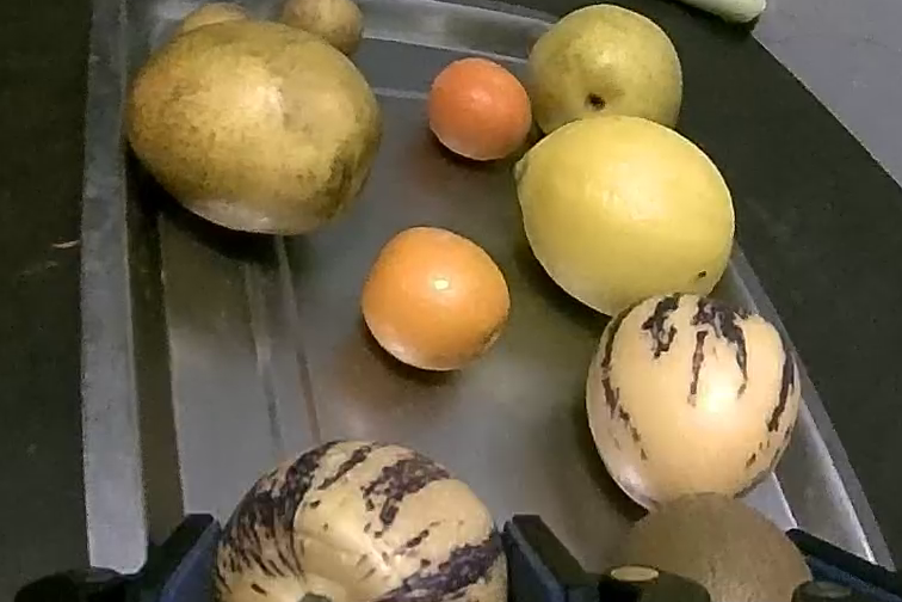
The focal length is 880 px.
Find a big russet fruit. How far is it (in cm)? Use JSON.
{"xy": [253, 126], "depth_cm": 19.8}
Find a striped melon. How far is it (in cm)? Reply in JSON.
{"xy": [360, 585], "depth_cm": 13.2}
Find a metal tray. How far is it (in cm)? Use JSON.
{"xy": [116, 260], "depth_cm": 19.8}
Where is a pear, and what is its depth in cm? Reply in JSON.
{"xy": [605, 69], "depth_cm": 26.6}
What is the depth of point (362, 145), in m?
0.209
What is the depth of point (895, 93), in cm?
39.5
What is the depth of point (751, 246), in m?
0.313
